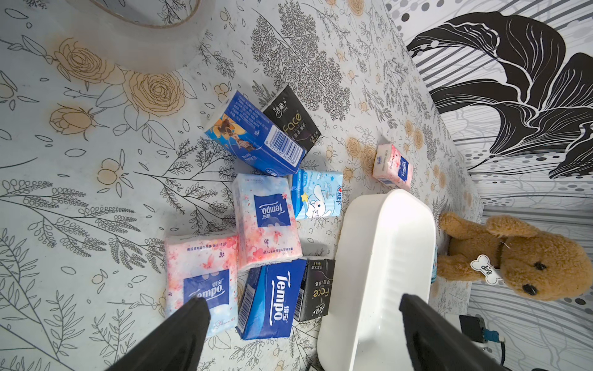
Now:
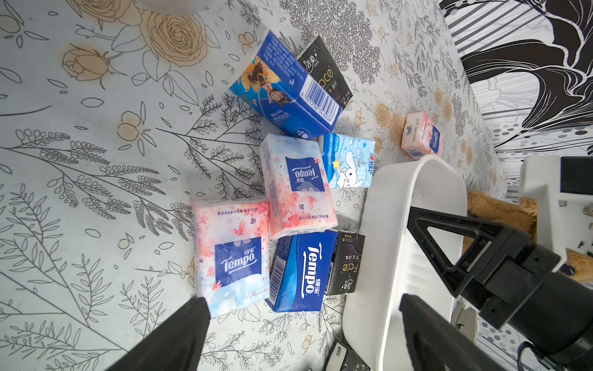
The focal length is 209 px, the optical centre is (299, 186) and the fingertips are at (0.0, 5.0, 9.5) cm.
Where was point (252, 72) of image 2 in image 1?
[221, 125]
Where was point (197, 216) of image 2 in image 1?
[167, 253]
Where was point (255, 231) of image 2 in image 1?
[224, 264]
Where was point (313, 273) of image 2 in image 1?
[282, 300]
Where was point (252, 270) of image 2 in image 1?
[220, 301]
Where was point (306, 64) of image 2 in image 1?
[275, 110]
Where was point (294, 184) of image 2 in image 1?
[261, 220]
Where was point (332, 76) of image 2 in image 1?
[300, 119]
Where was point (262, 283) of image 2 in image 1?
[229, 313]
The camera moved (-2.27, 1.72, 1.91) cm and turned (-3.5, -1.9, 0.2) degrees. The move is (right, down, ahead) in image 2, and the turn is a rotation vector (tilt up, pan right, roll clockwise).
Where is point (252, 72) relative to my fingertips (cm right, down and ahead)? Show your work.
Same point in image 1: (221, 125)
Lens distortion: small
Corrected for the turn = (221, 125) rotated by (3.5, 1.9, -0.2) degrees = (227, 112)
Parallax in y = 112 - 72 = 40 px
Pixels from centre = 112 - 186 = -74 px
Depth = (focal length · move down - pixels from centre · move ahead) / parallax = (209 · 1.72 - (-74) · 1.91) / 40 = (359.48 - (-141.34)) / 40 = 500.82 / 40 = 12.5 cm
Right of the camera ≈ -2.8 cm
Down from the camera ≈ -6.4 cm
Offset = (right, down, depth) - fingertips = (-2.8, -6.4, 12.5) - (0.0, 5.0, 9.5) = (-2.8, -11.4, 3.0) cm
If I closed now, would that point be between the fingertips? no
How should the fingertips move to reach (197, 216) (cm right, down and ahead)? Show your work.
Same point in image 1: (167, 253)
Lens distortion: small, but non-square pixels can throw off triangulation
Estimated depth ≈ 13.5 cm
Right of the camera = (x - centre x) · depth / focal length = (197 - 299) · 13.5 / 209 = -6.6 cm
Down from the camera = (y - centre y) · depth / focal length = (216 - 186) · 13.5 / 209 = 1.9 cm
Offset = (right, down, depth) - fingertips = (-6.6, 1.9, 13.5) - (0.0, 5.0, 9.5) = (-6.6, -3.1, 4.0) cm
If I closed now, would that point be between the fingertips? no
